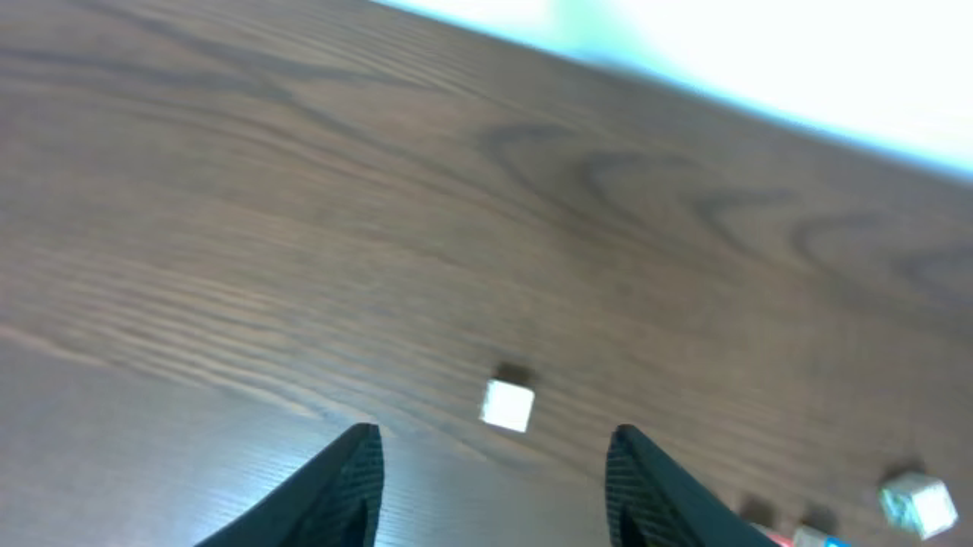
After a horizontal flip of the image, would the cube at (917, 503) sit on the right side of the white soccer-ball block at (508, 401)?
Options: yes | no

no

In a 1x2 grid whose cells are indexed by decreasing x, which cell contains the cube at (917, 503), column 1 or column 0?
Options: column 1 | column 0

column 0

